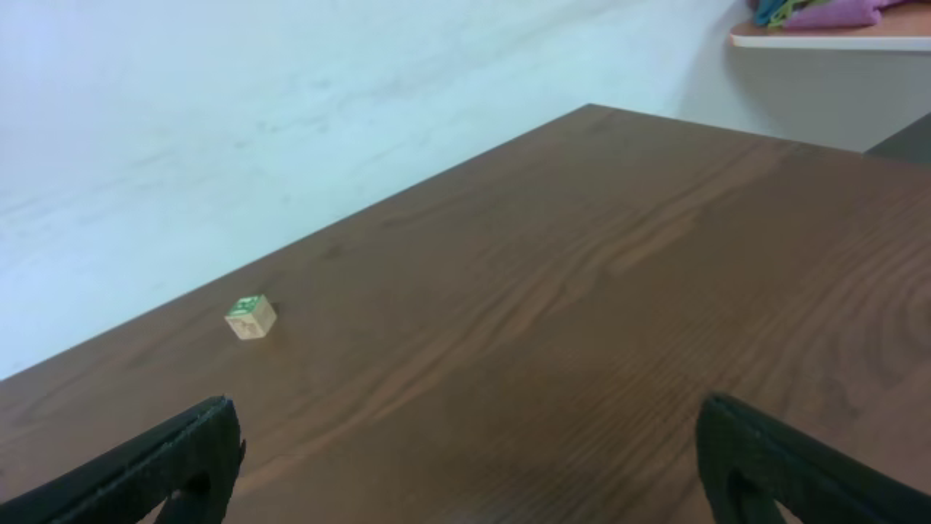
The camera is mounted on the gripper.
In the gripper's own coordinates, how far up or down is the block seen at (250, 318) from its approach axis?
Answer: 162 mm down
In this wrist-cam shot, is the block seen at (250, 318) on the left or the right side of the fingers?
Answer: Left
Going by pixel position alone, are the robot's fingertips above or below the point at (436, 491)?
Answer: Above
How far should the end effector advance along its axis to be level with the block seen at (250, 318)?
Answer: About 307 mm
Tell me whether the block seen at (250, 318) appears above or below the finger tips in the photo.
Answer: Above
